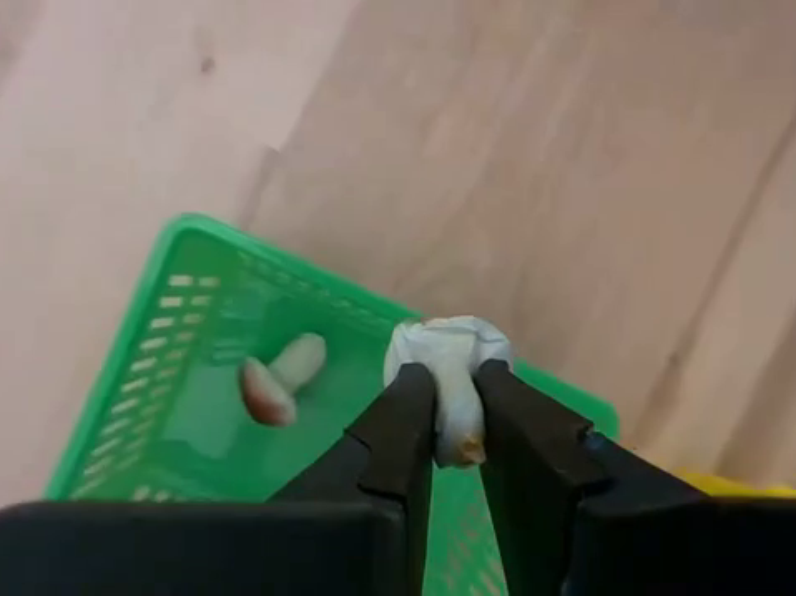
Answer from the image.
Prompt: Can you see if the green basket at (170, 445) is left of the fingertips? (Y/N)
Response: Y.

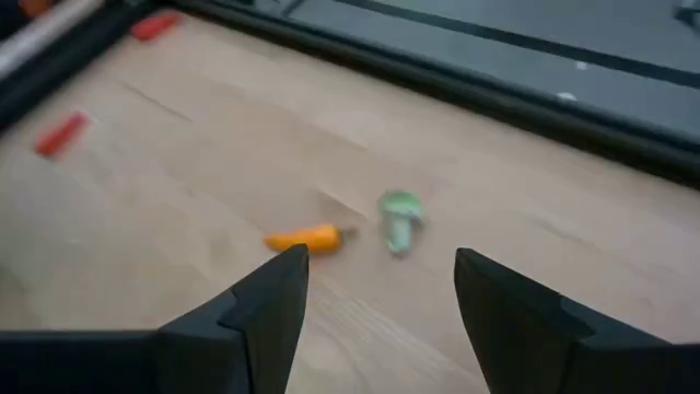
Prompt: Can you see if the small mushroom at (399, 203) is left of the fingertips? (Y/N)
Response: N.

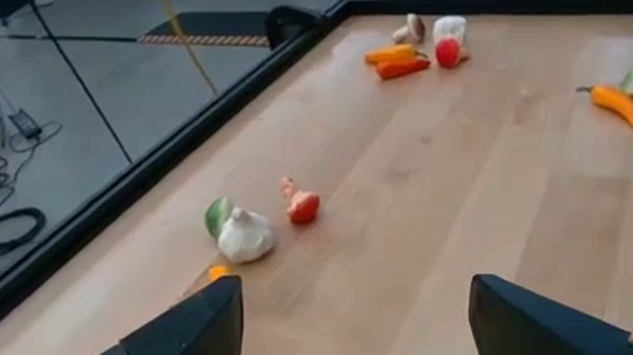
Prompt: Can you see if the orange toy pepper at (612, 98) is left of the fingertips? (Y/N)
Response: N.

